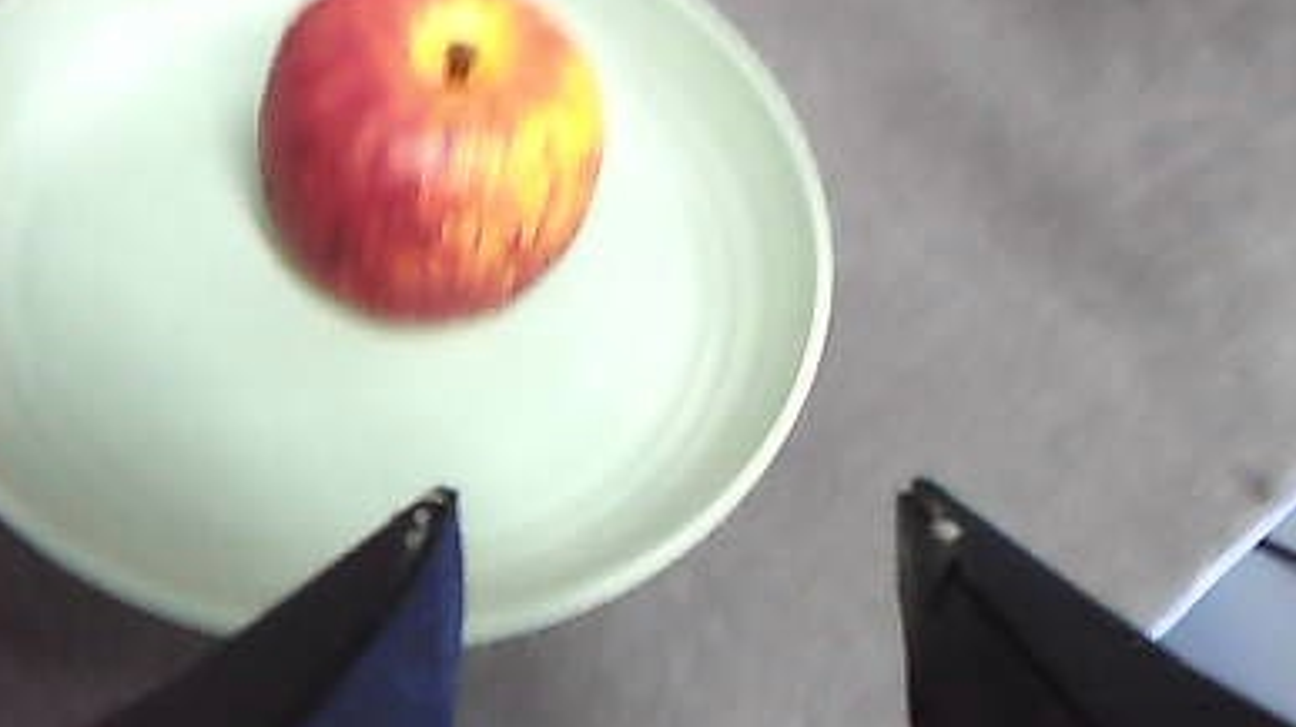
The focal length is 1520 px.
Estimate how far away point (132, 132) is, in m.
0.351
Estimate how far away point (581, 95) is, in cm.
32.7
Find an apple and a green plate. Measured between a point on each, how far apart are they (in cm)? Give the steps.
Apple: pixel (430, 135), depth ≈ 30.4 cm
Green plate: pixel (192, 427), depth ≈ 31.5 cm
Gap across the image ≈ 7.8 cm
Depth gap = 31.5 − 30.4 = 1.1 cm
Total distance = √(gap across the image² + depth gap²) = √(7.8² + 1.1²) = 7.9 cm
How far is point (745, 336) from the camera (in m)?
0.349
